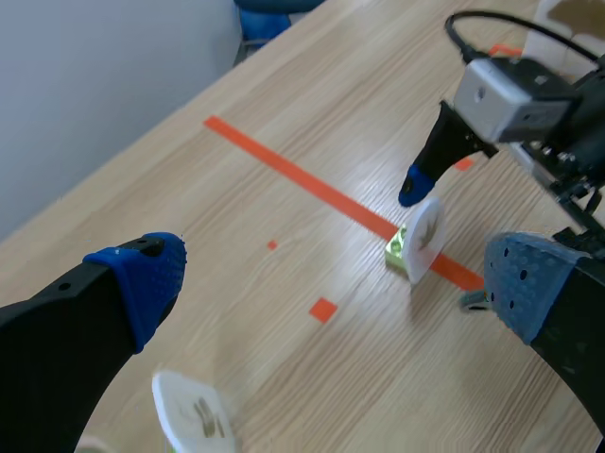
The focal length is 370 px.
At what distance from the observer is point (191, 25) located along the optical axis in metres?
1.400

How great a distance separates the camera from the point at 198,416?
0.246m

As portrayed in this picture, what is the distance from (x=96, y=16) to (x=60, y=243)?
0.947 metres

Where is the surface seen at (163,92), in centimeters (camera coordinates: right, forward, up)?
(-51.8, 134.1, 51.3)

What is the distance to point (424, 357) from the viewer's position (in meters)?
0.289

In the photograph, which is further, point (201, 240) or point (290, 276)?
point (201, 240)

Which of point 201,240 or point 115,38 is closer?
point 201,240

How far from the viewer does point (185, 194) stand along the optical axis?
437mm

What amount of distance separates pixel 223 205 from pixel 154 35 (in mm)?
1143

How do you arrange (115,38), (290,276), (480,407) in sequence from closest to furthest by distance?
(480,407) → (290,276) → (115,38)

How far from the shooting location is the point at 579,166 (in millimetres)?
195

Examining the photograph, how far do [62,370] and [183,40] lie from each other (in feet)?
5.144

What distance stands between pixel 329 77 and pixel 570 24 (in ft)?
0.937

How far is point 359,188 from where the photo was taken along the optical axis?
39.0 cm

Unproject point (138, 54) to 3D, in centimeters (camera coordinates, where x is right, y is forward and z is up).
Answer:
(-55.1, 121.4, 59.4)

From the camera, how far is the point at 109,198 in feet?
1.516

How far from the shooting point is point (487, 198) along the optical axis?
0.352m

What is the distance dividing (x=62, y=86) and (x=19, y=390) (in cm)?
122.6

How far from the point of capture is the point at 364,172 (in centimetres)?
40.0

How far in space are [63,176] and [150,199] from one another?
824mm

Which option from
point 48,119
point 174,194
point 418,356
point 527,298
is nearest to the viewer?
point 527,298

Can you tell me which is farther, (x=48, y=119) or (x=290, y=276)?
(x=48, y=119)

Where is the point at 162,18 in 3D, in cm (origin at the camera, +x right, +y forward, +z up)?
(-49.6, 127.0, 74.6)
